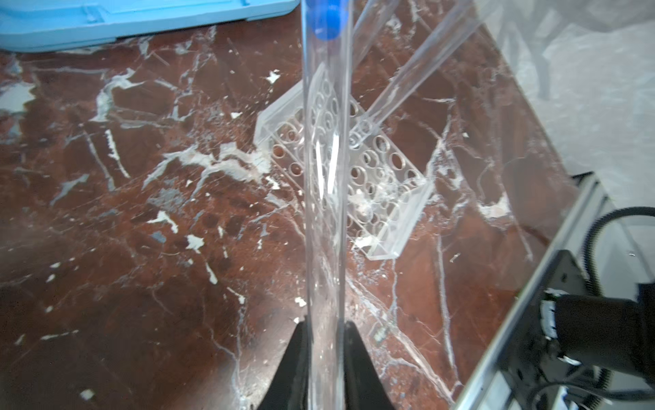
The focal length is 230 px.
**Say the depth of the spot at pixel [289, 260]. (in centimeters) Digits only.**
17.2

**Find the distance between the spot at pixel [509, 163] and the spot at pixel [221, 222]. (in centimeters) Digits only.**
36.9

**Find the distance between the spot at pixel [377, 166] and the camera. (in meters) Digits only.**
0.223

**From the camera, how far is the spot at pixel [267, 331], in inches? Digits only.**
6.1

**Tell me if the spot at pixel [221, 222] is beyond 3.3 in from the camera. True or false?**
true

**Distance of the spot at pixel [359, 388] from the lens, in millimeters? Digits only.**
62

